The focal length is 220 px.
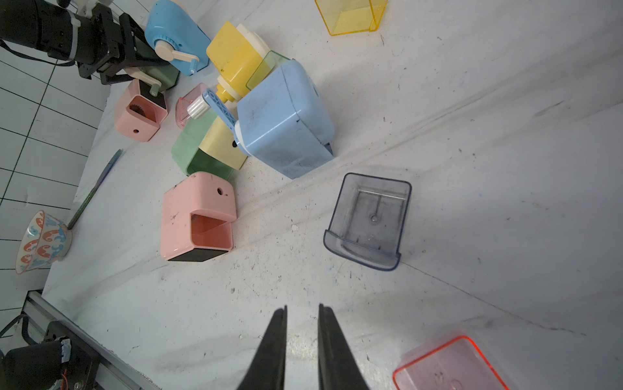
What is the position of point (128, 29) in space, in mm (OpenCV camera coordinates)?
(-264, -233, 328)

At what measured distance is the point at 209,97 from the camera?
17.4cm

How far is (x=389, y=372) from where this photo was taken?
0.508 feet

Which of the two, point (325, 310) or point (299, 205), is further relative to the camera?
point (299, 205)

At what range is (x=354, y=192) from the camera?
0.197 m

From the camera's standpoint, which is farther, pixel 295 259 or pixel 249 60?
pixel 249 60

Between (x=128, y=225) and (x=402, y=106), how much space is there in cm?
44.3

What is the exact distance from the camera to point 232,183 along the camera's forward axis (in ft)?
0.910

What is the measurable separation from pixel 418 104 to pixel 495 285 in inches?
5.49

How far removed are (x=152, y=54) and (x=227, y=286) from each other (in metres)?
0.380

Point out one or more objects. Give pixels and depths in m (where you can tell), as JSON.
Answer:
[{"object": "table", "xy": [472, 169], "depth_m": 0.160}, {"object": "bowl", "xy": [42, 241]}, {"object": "smoky translucent squarish tray", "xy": [370, 216], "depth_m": 0.186}, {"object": "sharpeners", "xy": [197, 216], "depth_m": 0.221}]

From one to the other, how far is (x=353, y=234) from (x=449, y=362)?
0.099 metres

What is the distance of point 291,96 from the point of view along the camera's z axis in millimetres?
154

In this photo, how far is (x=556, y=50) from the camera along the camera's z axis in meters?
0.154

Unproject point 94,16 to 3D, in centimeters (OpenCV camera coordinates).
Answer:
(-29.8, -23.9, 31.1)

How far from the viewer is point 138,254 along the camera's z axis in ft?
1.109

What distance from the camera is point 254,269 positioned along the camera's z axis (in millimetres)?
230

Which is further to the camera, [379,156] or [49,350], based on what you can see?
[49,350]
